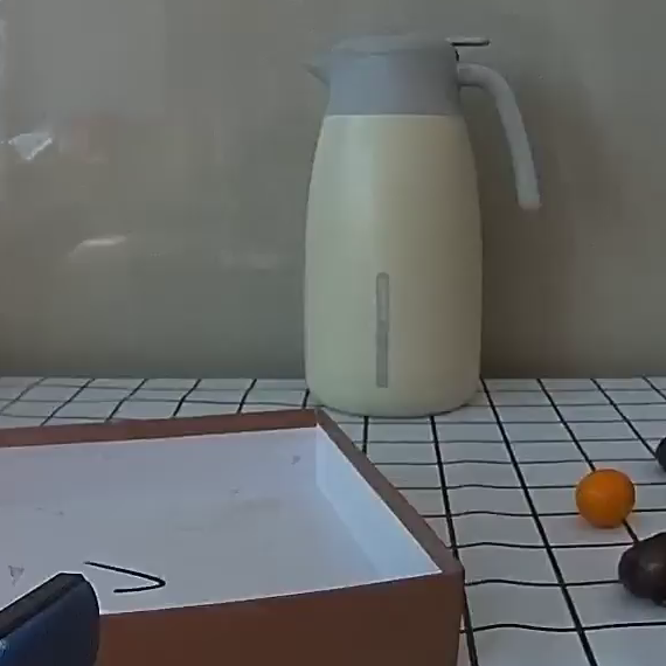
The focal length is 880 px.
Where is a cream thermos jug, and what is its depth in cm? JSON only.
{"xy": [392, 216], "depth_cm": 59.7}
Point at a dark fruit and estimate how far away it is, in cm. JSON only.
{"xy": [665, 559], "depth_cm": 35.7}
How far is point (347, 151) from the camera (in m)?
0.601
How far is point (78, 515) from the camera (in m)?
0.444
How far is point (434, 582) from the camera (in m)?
0.303
